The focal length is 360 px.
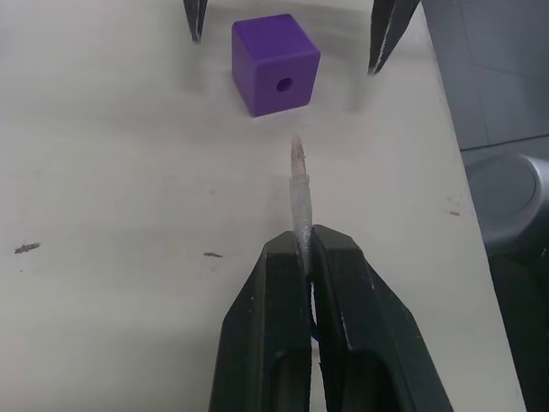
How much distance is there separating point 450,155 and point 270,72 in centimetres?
8.2

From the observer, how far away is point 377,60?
0.469ft

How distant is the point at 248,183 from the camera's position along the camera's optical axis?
0.130m

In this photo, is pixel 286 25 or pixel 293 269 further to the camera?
pixel 286 25

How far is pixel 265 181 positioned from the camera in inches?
5.17

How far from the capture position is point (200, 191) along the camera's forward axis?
12.7 cm

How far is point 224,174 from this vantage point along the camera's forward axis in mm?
132

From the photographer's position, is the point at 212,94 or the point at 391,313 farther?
the point at 212,94

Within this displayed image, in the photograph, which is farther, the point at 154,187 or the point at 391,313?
the point at 154,187

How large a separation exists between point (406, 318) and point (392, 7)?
120 millimetres

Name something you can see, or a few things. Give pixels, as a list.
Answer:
- lace (299, 190)

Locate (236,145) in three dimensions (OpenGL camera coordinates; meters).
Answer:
(-0.015, 0.024, -0.139)

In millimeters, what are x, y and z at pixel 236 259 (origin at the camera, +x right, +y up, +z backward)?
(-12, -17, -115)

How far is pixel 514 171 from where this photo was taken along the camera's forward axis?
1.003 feet

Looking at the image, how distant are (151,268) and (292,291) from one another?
0.200 feet

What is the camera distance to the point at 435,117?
15.8 cm

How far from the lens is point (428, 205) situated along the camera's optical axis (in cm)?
13.3
